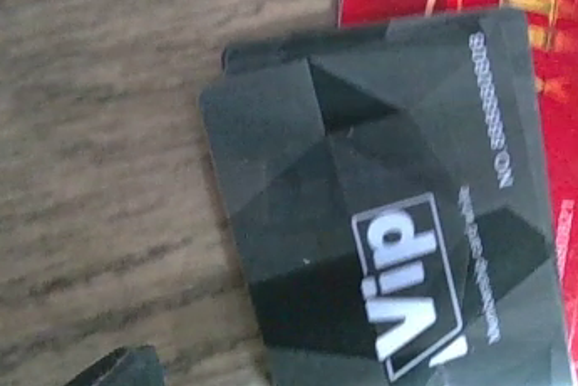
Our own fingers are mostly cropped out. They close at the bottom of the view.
Operator: What lateral and vertical jog brings the TCP onto the line toward the card at <391, 230>? [inches] Positive means left and up.
Robot: -0.1, 0.4
Operator: How far does the arm still need to advance before the fingertips are even with the card at <391, 230>? [inches]
Robot: 1.0
